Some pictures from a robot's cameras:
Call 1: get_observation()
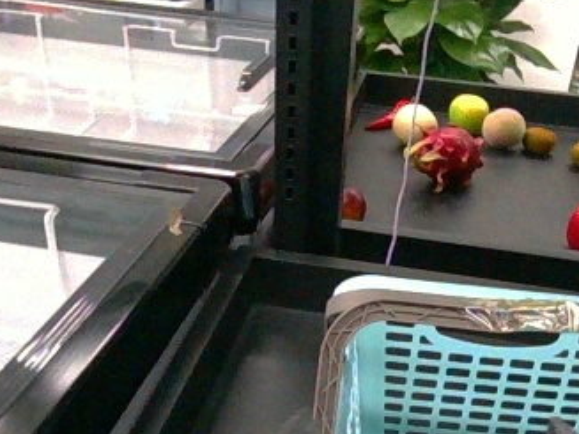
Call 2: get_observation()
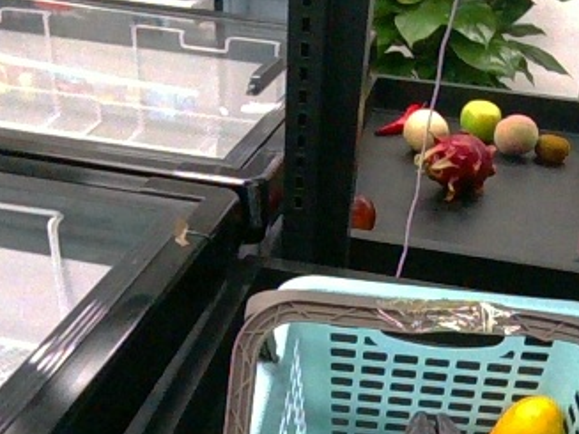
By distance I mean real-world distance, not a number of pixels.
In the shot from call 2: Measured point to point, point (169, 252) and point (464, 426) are thirty-three centimetres apart.
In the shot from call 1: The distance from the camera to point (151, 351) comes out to sixty-six centimetres.
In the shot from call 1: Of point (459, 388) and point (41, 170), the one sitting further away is point (41, 170).
